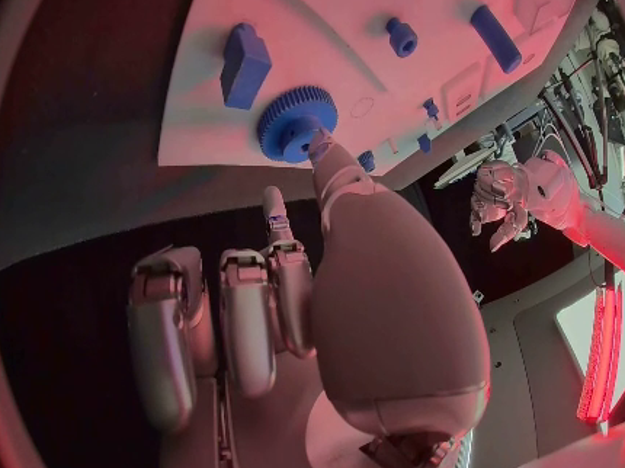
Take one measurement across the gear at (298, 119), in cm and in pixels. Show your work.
Actual span ≈ 5.6 cm
Edges: (266, 156), (325, 90)
Span in pixels = √((325 − 266)² + (156 − 90)²) = 89 px
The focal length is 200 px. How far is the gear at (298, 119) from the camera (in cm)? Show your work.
Depth = focal length × actual span ÷ span in pixels = 200 × 5.6 ÷ 89 = 12.6 cm
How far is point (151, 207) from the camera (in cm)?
13.9
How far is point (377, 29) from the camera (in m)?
0.078
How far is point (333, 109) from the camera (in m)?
0.126
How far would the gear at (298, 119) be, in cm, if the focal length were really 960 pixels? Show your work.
Depth = focal length × actual span ÷ span in pixels = 960 × 5.6 ÷ 89 = 60.4 cm
